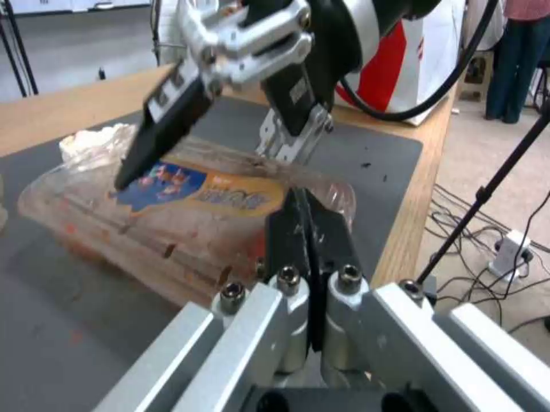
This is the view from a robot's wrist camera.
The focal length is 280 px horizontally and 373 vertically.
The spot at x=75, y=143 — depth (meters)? About 0.257 meters
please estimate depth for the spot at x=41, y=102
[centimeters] About 46.0 centimeters
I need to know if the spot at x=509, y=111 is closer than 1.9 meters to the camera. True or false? False
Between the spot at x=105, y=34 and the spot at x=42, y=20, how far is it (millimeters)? About 494 millimeters
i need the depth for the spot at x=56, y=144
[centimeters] About 32.8 centimeters
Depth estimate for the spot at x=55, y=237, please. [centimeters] About 20.1 centimeters
